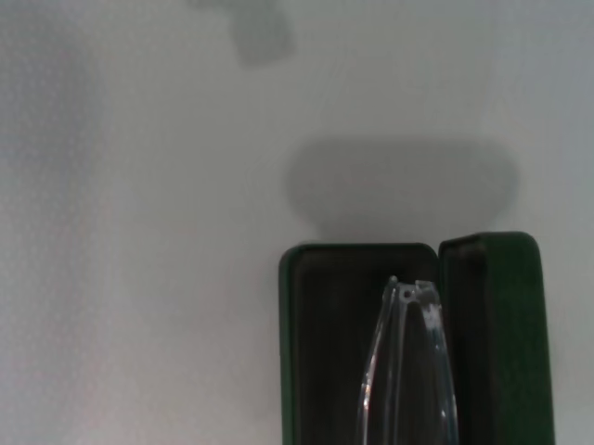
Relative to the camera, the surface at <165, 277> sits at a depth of 22.4 cm.
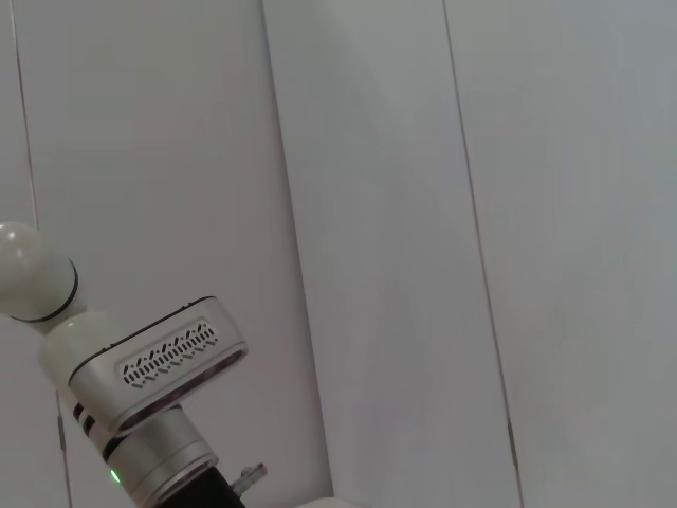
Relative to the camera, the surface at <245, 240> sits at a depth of 98.5 cm.
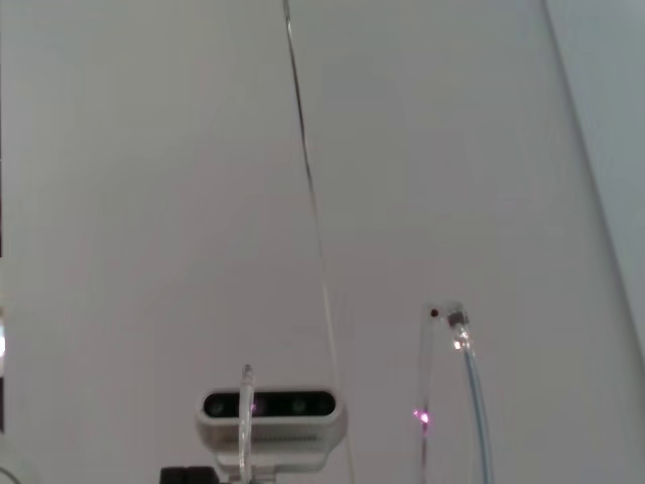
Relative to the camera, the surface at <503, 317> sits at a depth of 76.1 cm.
